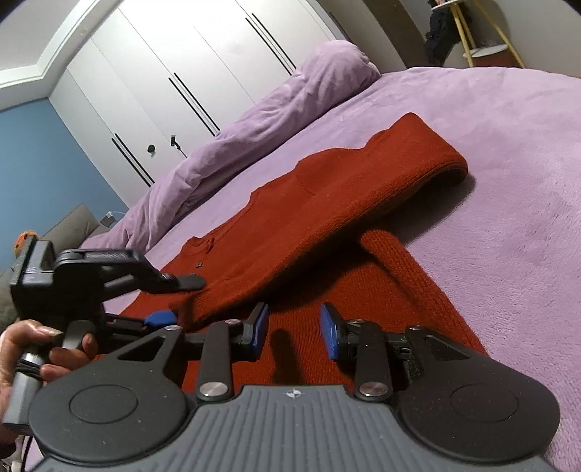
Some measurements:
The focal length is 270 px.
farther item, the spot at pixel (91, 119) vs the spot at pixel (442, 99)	The spot at pixel (91, 119).
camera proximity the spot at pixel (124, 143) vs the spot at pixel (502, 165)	The spot at pixel (502, 165).
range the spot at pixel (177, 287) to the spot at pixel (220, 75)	2.125 m.
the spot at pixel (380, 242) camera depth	0.138 m.
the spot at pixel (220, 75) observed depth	1.765 m.
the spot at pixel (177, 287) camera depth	0.221 m.
